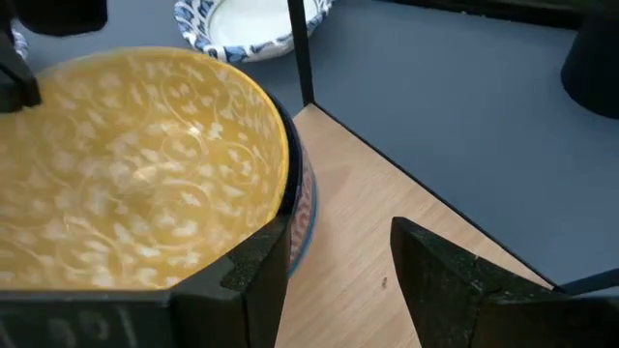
Sideways, where's the yellow bowl at (x=145, y=158) compared to the fingertips, in mm? Roughly is fine.
Left by 94 millimetres.
Side offset from my fingertips to the top bowl at (x=237, y=30), in mm? Roughly is fine.
Left by 99 millimetres.
how far in front of the tool tip is the yellow bowl at (x=145, y=158), along the approach
(Unit: mm) Roughly is fine.
52 millimetres.
How far into the scene is the top bowl at (x=237, y=30), counting from the camera, in mm? Roughly is fine.
362 millimetres.
